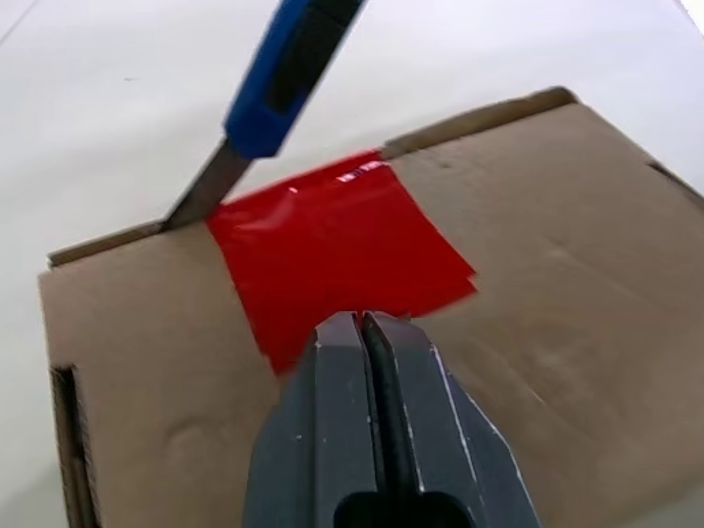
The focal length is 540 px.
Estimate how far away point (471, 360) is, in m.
0.102
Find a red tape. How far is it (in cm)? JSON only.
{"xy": [333, 240], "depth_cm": 12.0}
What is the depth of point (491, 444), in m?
0.064
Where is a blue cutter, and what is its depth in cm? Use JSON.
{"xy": [321, 3], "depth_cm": 9.4}
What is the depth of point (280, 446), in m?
0.063
